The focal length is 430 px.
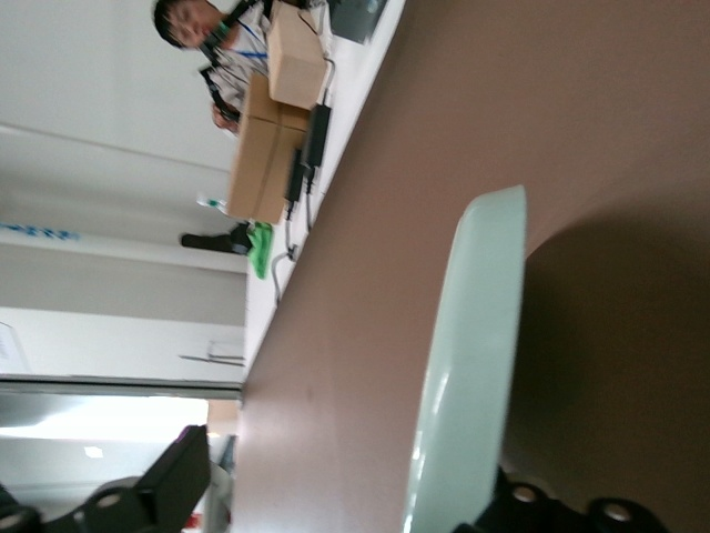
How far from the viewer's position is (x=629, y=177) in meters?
0.196

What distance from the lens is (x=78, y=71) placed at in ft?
6.684

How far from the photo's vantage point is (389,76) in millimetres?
505

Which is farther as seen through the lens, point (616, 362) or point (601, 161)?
point (601, 161)

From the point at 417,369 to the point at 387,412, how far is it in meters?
0.065

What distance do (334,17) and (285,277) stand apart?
493 mm

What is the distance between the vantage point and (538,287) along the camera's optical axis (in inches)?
9.40

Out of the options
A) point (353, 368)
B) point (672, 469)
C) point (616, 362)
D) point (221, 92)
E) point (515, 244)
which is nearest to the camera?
point (515, 244)

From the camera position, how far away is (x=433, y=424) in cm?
12.0

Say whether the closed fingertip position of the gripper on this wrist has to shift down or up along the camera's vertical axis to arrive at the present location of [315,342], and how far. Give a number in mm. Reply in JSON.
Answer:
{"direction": "down", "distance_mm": 42}

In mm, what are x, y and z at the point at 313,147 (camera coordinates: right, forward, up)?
(-80, 760, 220)

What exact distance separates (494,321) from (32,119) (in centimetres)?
276.1

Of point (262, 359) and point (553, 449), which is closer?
point (553, 449)

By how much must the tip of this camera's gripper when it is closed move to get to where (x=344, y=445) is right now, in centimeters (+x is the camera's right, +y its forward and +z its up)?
(-0.5, 30.8, -13.0)

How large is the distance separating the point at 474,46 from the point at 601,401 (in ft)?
0.920

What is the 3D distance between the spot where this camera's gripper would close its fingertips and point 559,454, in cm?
12.2

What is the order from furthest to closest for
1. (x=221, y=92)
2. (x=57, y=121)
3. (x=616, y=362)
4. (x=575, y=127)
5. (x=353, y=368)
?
(x=57, y=121), (x=221, y=92), (x=353, y=368), (x=575, y=127), (x=616, y=362)

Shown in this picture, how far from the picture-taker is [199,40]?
1.595m

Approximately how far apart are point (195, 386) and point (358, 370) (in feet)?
3.156

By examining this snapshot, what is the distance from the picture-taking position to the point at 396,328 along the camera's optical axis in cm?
39.7

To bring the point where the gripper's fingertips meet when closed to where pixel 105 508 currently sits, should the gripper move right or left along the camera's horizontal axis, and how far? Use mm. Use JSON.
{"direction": "left", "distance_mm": 50}

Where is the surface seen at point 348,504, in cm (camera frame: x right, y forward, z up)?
(-1.0, 44.1, -24.0)

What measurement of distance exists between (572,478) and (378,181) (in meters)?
0.360

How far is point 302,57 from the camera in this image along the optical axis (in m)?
0.821

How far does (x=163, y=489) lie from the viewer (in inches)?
4.62

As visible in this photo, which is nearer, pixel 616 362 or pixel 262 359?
pixel 616 362

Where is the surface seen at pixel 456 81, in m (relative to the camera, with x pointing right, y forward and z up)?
(0.082, 0.358, 0.159)
